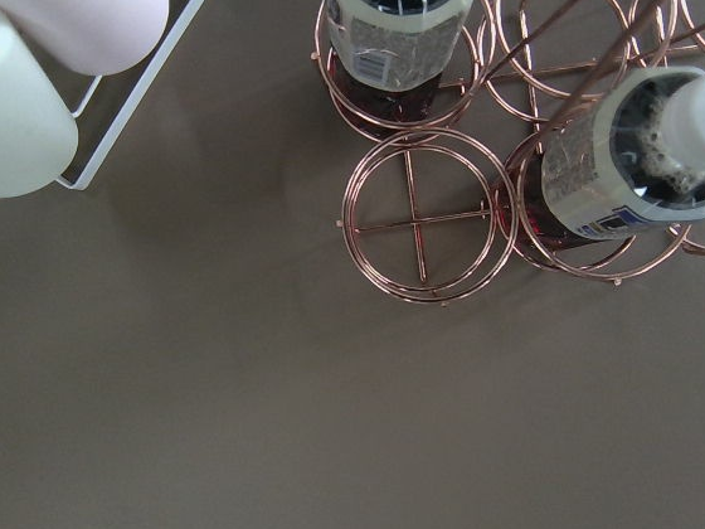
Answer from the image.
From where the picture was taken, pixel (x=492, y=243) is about 40.0 centimeters away.
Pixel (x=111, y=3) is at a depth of 28.9 centimeters.
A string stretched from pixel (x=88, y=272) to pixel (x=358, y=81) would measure 24.4 centimeters.
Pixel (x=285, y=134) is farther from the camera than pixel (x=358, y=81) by 11.2 centimeters.
